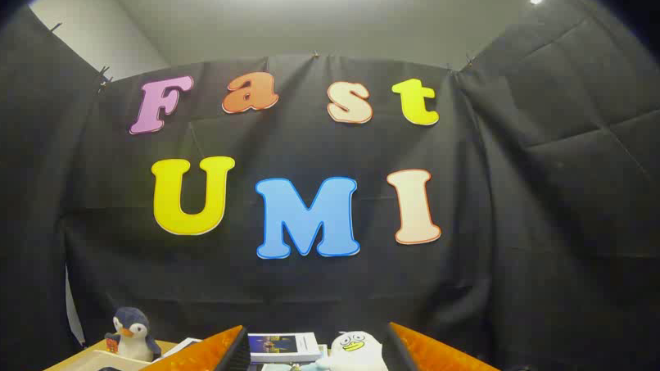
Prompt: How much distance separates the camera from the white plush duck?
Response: about 46.0 cm

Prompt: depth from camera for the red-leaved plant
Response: not visible

